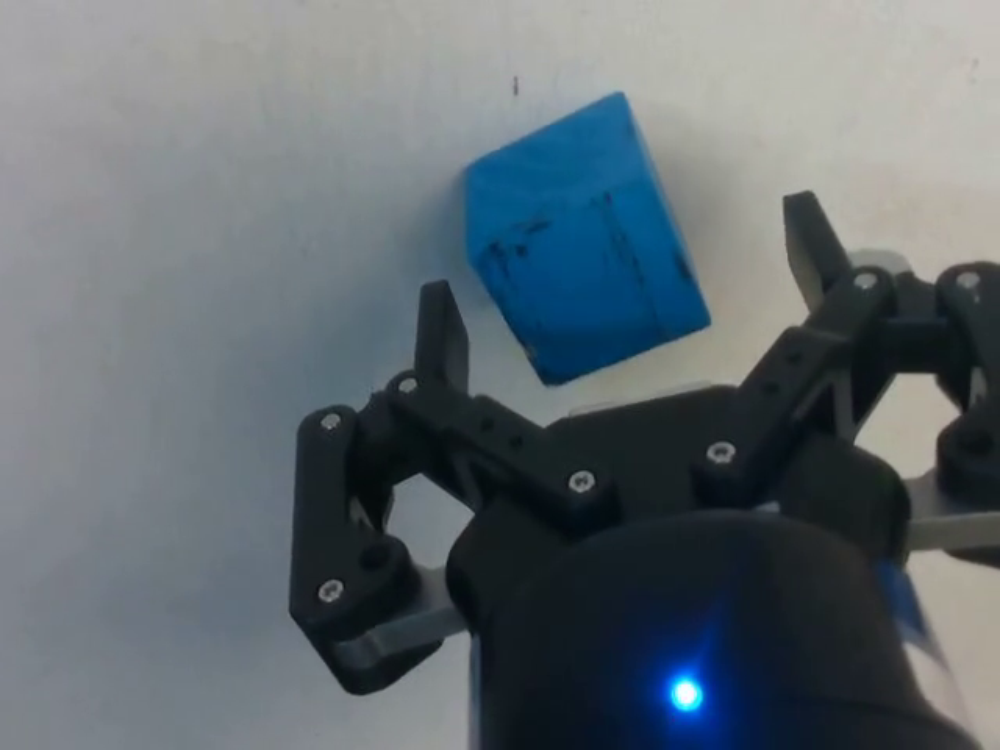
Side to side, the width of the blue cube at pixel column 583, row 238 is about 4.9cm.
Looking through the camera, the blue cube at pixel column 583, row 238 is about 23.2cm away.
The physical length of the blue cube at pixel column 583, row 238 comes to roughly 6.9cm.
